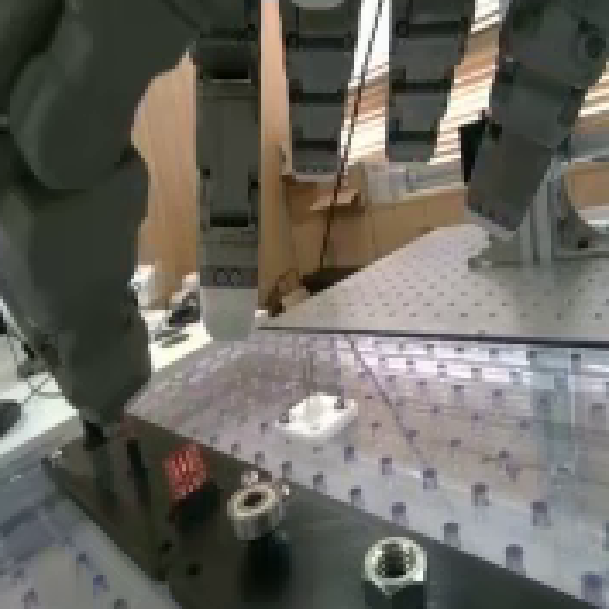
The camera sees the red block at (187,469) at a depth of 0.231 meters.
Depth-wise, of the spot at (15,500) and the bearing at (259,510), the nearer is the bearing at (259,510).
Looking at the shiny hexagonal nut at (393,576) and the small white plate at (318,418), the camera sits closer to the shiny hexagonal nut.
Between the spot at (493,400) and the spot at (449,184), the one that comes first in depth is the spot at (493,400).
